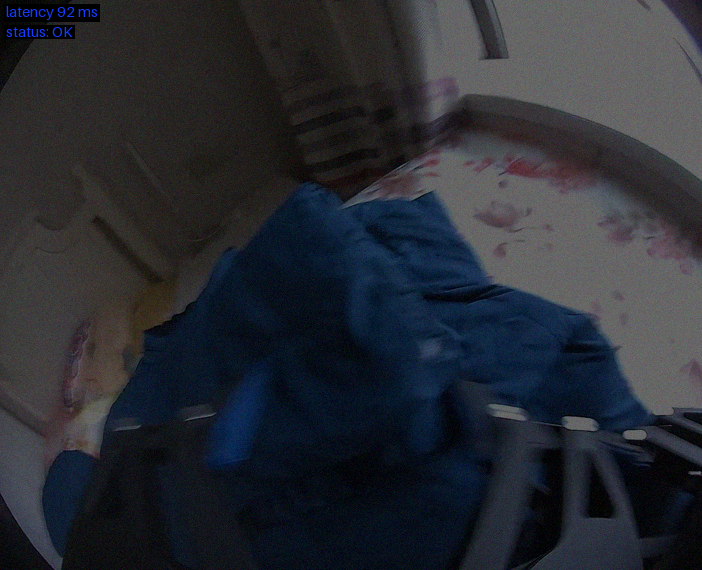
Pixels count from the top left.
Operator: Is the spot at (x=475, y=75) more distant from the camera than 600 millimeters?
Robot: nope
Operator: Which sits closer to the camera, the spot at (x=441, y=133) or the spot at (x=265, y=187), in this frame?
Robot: the spot at (x=441, y=133)
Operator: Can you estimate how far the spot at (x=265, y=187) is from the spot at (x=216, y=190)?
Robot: 172 millimeters
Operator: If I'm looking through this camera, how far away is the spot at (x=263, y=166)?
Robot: 821 millimeters
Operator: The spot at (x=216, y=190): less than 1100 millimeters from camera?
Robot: yep
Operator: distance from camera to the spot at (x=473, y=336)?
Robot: 131 millimeters
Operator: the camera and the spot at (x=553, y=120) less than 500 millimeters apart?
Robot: yep
